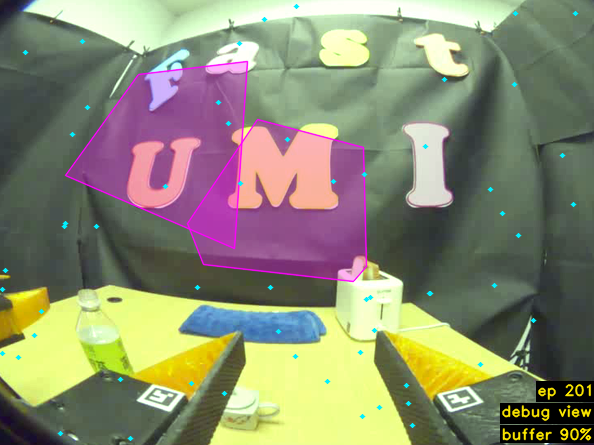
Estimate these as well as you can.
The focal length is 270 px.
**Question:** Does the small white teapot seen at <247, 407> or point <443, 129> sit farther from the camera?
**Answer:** point <443, 129>

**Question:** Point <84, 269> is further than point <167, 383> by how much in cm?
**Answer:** 87.1

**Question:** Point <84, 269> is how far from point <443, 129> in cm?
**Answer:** 159.5

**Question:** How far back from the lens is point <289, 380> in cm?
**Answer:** 42.7

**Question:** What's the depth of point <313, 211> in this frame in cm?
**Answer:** 84.6

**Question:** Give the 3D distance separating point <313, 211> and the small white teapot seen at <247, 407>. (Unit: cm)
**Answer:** 66.9

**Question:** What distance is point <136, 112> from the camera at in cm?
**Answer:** 99.1

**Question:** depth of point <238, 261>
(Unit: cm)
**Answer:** 87.5

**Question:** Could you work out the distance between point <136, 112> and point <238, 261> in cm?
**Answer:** 92.7

